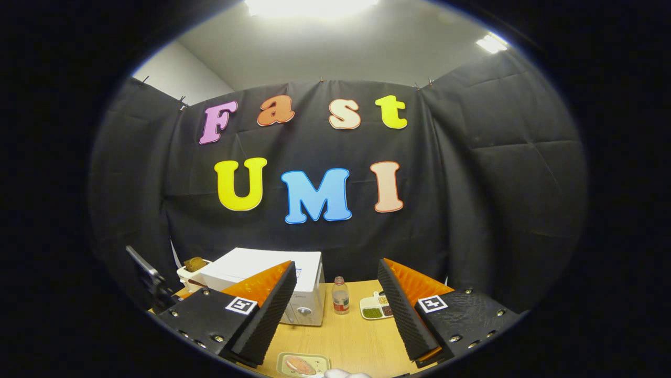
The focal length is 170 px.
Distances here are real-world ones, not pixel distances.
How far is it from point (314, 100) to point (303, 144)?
1.093 ft

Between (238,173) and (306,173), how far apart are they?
0.392 metres

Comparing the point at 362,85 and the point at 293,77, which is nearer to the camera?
the point at 362,85

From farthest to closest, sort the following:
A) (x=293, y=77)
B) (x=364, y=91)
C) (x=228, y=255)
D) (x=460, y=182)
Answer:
(x=293, y=77) > (x=364, y=91) > (x=460, y=182) > (x=228, y=255)

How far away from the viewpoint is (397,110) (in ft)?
2.912

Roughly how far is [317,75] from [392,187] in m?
2.065

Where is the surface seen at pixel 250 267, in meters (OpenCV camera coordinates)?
(-0.299, 0.296, 0.479)

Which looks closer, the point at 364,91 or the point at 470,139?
the point at 470,139

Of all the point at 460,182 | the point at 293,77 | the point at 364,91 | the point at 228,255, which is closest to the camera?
the point at 228,255

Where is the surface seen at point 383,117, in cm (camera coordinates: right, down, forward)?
(28.5, -50.5, 88.2)

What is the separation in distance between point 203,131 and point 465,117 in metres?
1.543

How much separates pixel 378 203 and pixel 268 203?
0.578m

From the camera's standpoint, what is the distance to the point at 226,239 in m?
0.794

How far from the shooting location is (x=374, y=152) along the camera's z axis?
2.852ft

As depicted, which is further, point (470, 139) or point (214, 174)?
point (214, 174)

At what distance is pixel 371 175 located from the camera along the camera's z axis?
86.7 cm

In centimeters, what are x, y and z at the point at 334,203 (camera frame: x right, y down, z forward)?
(-0.7, 6.2, 85.2)

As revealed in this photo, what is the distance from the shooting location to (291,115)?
838 mm

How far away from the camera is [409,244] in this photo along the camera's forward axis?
85.1 cm

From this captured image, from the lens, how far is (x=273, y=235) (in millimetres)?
826

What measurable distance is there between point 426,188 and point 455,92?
2.263 ft

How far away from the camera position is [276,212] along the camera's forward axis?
83.1 centimetres

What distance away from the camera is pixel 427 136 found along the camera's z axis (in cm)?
86.2
